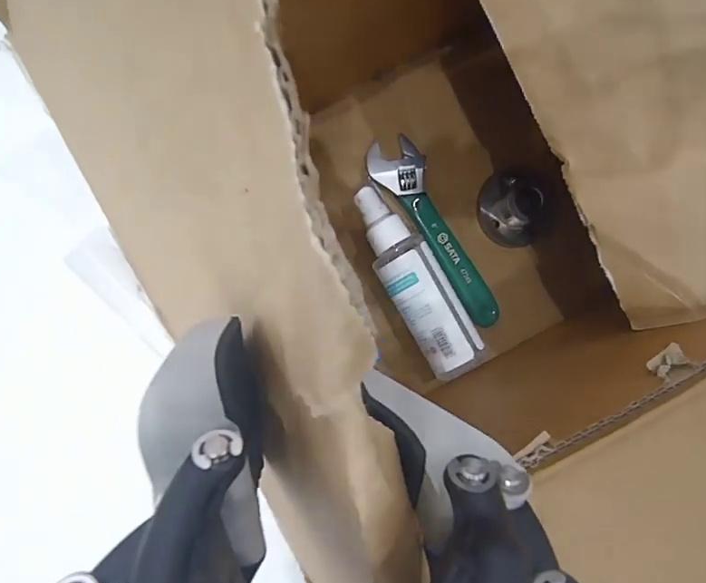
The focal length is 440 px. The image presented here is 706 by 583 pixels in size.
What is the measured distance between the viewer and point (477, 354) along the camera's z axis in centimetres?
32.1

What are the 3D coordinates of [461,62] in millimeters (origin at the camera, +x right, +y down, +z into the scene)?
(78, -165, 343)

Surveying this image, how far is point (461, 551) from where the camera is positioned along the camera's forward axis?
71 mm

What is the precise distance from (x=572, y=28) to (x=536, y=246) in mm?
147

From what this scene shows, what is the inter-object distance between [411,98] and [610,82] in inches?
5.54

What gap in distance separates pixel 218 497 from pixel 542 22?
10.27 inches

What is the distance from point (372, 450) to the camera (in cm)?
9.0

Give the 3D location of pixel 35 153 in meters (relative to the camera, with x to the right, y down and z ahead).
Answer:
(-0.229, -0.101, 0.308)

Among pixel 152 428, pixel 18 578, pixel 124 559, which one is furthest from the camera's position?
pixel 18 578

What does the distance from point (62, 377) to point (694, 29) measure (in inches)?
16.79

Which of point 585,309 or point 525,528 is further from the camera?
point 585,309

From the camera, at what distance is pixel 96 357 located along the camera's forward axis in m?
0.30

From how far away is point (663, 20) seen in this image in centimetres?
22.3

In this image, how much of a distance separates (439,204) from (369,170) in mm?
57

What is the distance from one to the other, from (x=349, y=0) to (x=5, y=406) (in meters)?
0.35

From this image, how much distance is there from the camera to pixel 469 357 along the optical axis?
309 mm

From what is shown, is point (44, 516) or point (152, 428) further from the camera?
point (44, 516)

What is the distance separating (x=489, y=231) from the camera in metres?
0.33

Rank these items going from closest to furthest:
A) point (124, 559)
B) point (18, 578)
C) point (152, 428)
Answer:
point (124, 559) < point (152, 428) < point (18, 578)

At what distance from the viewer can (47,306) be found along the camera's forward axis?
30.0cm

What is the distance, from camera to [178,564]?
6.2cm

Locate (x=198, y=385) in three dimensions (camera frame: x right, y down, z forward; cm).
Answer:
(-3.5, 2.1, 9.4)

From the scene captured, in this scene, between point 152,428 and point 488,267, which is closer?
point 152,428
